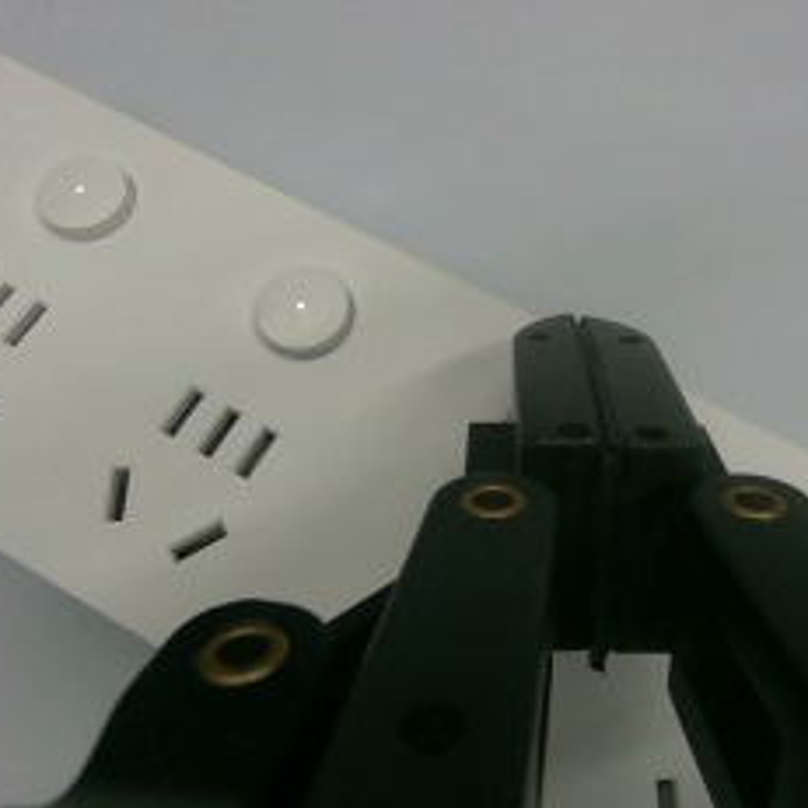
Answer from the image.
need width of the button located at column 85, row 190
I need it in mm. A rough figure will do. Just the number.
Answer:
15
